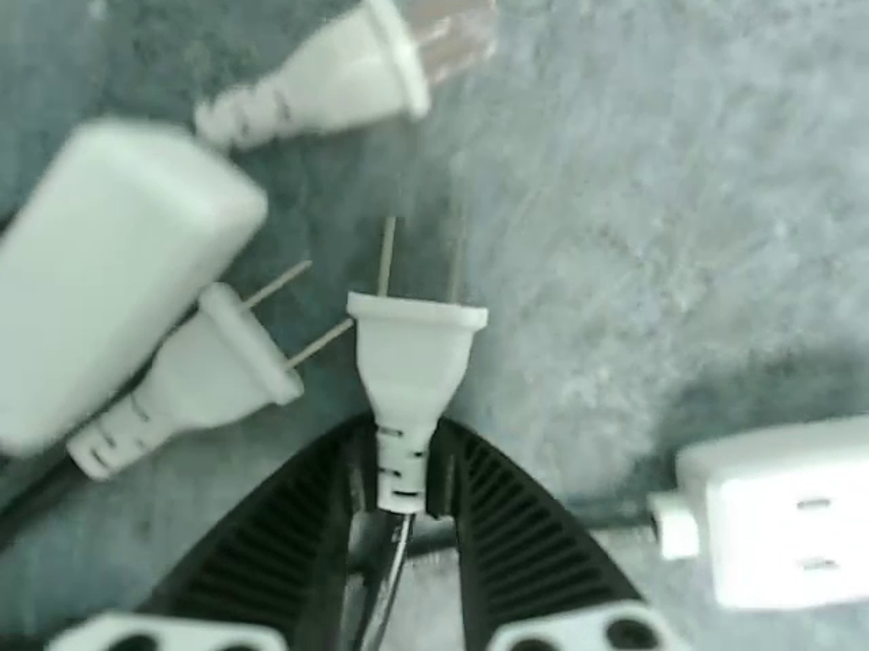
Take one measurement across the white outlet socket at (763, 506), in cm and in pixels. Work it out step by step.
Physical span ≈ 3.4 cm
Opposite edges: (755, 430), (776, 610)
Span in the image = √((776 − 755)² + (610 − 430)²) = 181 px
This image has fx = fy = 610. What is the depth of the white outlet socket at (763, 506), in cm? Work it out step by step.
Distance from the camera = focal length × physical span ÷ span in the image = 610 × 3.4 ÷ 181 = 11.5 cm
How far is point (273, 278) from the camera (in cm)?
11.2
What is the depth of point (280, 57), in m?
0.104
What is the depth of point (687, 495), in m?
0.122
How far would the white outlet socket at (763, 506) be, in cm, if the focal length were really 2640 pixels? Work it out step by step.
Distance from the camera = focal length × physical span ÷ span in the image = 2640 × 3.4 ÷ 181 = 49.6 cm
